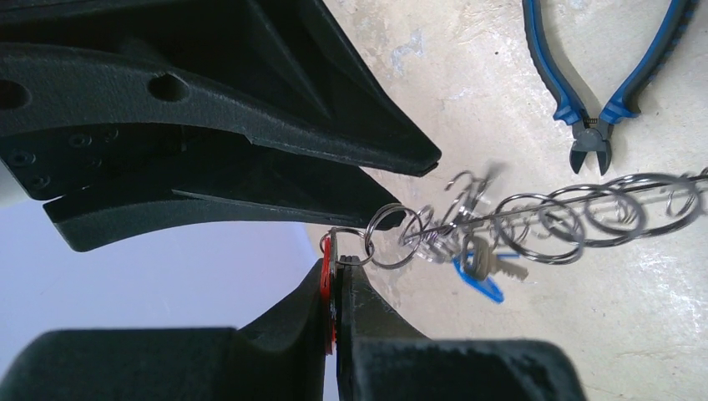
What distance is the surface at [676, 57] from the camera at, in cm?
23.3cm
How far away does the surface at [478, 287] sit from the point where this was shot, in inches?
16.4in
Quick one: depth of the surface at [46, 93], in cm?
8.3cm
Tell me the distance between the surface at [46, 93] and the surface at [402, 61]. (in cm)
39.3cm
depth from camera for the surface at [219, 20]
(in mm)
111mm
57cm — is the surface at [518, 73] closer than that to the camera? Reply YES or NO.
YES
